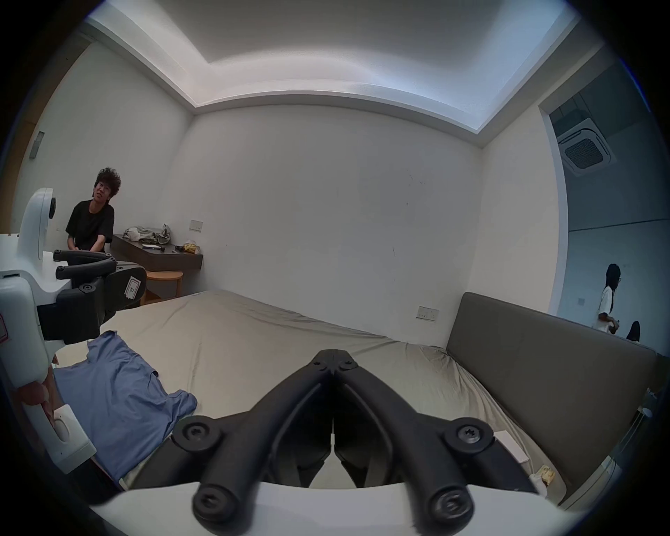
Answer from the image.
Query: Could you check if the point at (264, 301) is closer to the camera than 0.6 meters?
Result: No
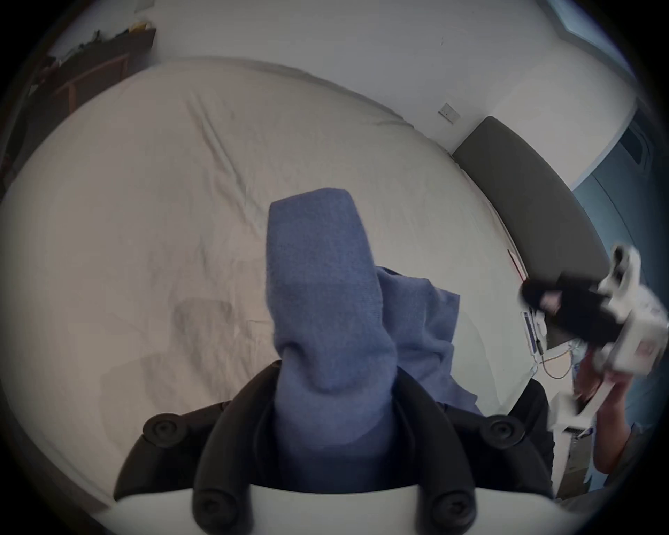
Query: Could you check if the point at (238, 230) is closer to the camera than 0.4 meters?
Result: Yes
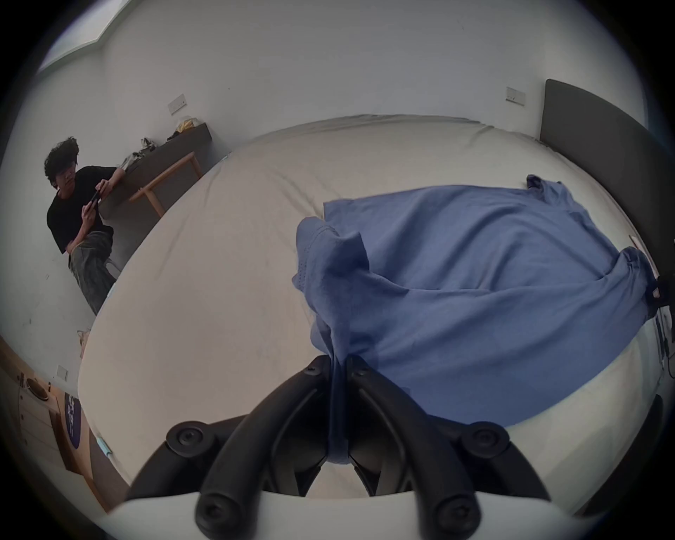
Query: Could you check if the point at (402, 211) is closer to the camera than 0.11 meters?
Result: No
